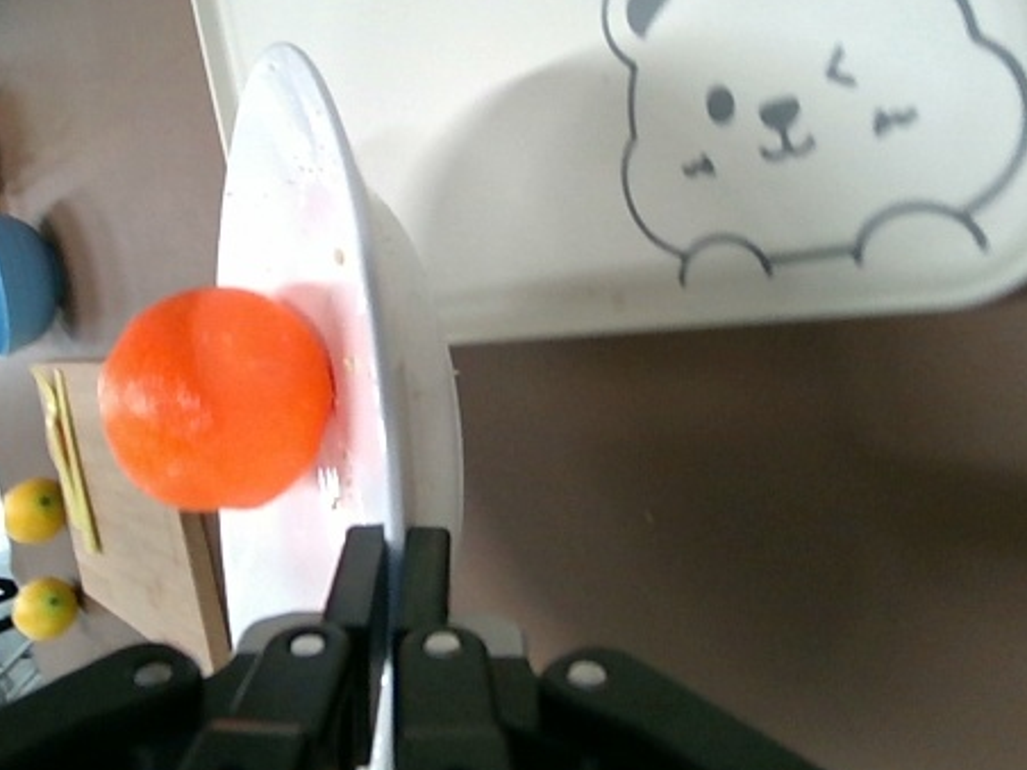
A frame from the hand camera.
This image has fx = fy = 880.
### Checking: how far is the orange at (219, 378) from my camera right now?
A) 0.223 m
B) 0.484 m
A

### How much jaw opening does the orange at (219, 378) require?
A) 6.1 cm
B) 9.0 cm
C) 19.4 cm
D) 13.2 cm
A

